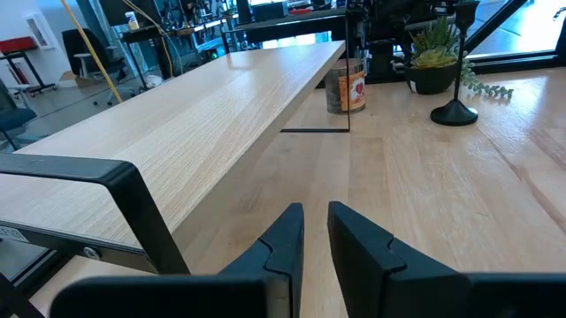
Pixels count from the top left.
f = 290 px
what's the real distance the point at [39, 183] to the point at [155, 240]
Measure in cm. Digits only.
12.0
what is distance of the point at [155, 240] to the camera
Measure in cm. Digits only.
10.1
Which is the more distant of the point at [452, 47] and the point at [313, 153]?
point at [452, 47]
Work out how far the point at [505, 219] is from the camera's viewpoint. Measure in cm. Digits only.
27.5
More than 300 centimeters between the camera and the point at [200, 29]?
yes
